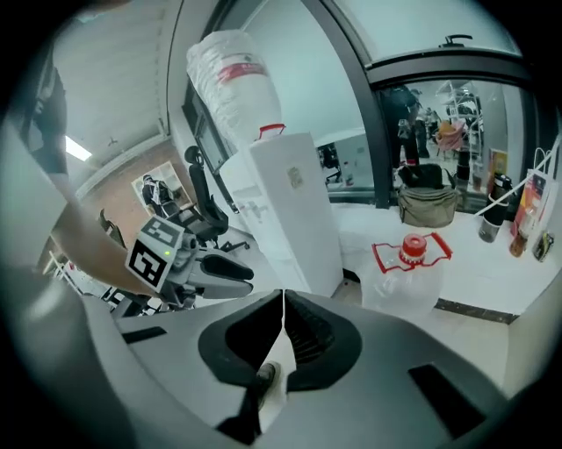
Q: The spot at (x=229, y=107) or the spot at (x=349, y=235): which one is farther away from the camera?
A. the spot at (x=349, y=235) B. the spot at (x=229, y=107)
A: A
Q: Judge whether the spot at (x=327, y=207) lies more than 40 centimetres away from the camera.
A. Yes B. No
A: A
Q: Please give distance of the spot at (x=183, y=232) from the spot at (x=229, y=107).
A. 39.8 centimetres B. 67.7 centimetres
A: A
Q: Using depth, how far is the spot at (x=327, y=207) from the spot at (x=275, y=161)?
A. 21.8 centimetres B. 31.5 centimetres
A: B
